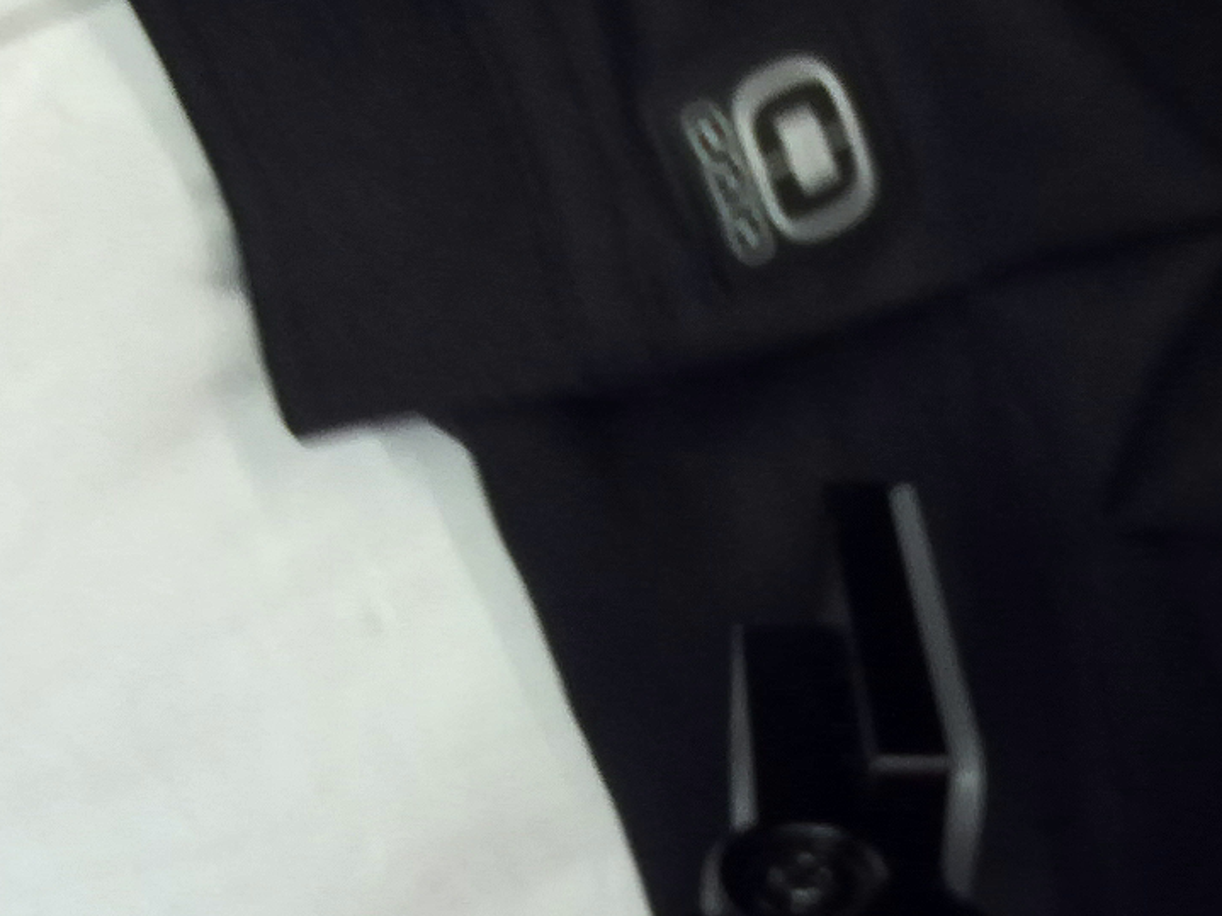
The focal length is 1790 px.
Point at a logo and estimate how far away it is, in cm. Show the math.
Pixel: (779, 143)
Edges: (748, 75), (820, 242)
Span in pixels = sqrt((820 - 748)^2 + (242 - 75)^2) = 182 px
Physical span: about 1.9 cm
Distance = focal length * physical span / span in pixels = 1790 * 1.9 / 182 = 18.7 cm
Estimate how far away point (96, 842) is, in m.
0.208
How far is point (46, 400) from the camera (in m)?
0.186
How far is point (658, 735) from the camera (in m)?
0.212
